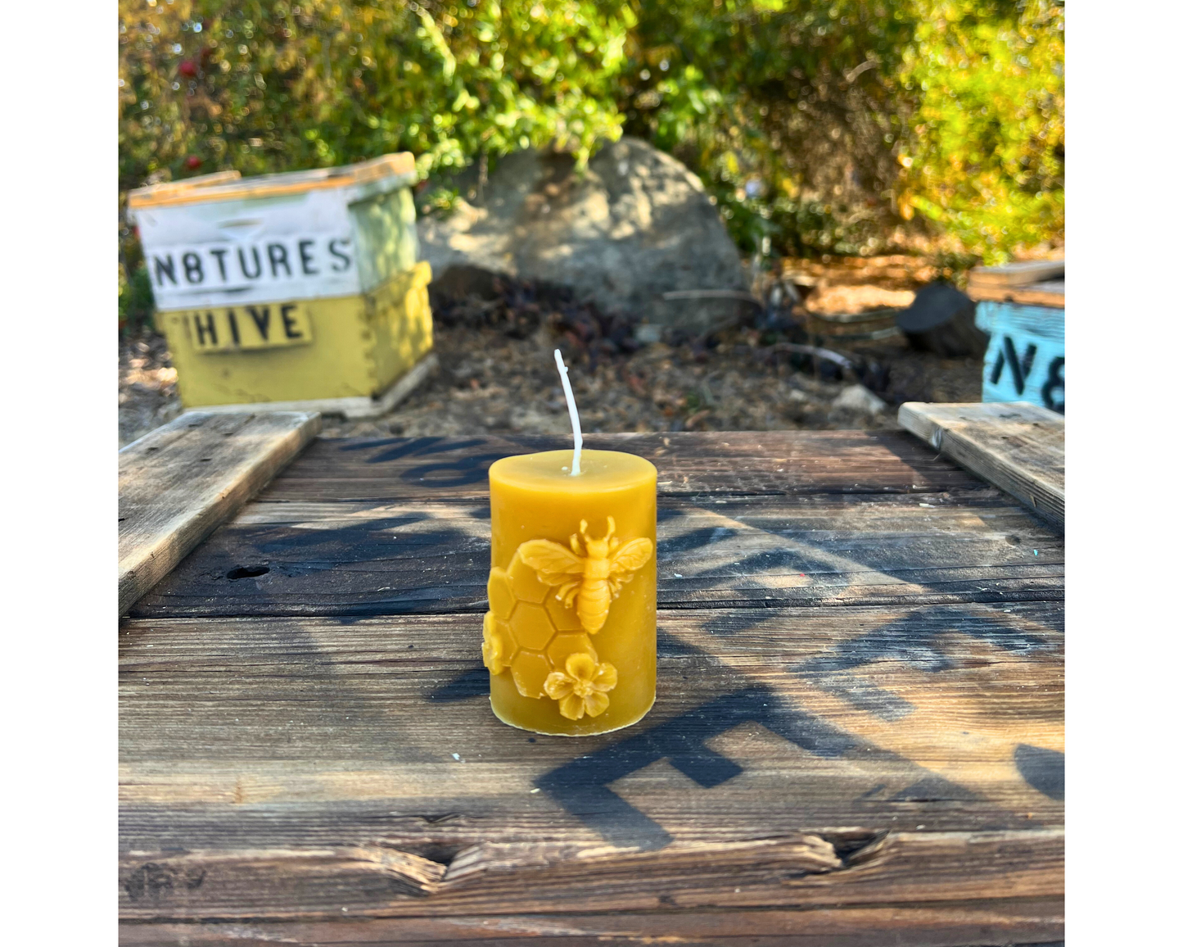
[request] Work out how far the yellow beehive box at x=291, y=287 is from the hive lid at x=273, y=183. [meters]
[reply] 0.23 metres
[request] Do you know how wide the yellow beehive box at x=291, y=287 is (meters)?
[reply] 0.48 metres
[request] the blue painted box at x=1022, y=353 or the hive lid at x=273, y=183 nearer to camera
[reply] the blue painted box
